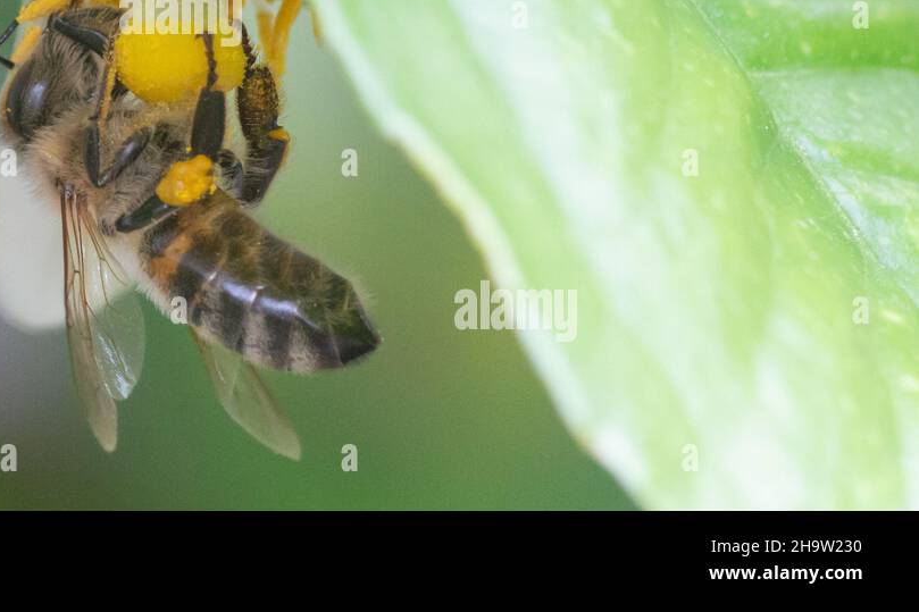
Ranking the honey bee and point (526,304) by depth, the farther comes out as the honey bee.
Seen from the camera, point (169,408) lies at a depth of 4.2 inches.
The distance between the lens and point (56,201) is 3.3 inches.
